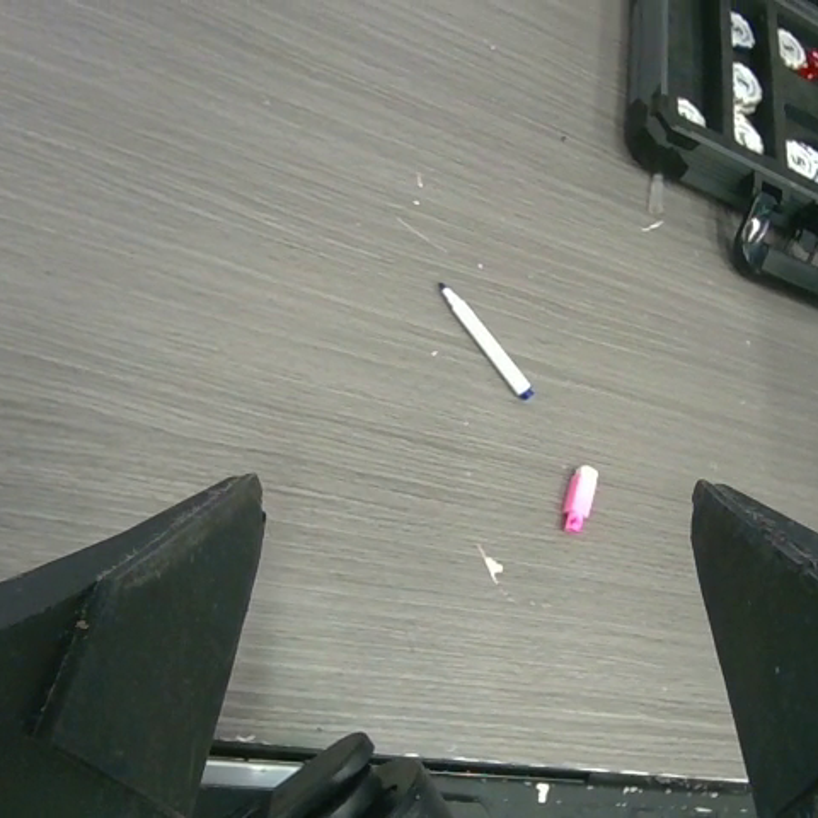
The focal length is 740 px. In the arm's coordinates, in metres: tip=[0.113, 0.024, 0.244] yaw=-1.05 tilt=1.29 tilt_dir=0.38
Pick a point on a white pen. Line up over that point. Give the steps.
White pen: pixel (459, 307)
Spot straight below the gripper: (258, 618)
Offset right in the picture ≈ 0.096 m
Offset up in the picture ≈ 0.186 m
Picture right, in the arm's axes = (cos(yaw), sin(yaw)) = (cos(-1.05), sin(-1.05)) = (0.498, -0.867)
Picture up, in the arm's axes = (-sin(yaw), cos(yaw)) = (0.867, 0.498)
Move = offset right * picture right + offset up * picture up = 0.096 * (0.498, -0.867) + 0.186 * (0.867, 0.498) = (0.209, 0.009) m
Goal = tip + move = (0.113, 0.024) + (0.209, 0.009) = (0.322, 0.033) m
Length of the move = sqrt(0.209^2 + 0.009^2) = 0.209 m
Lined up before the move (within 0.02 m)? 0.209 >= 0.02, so no
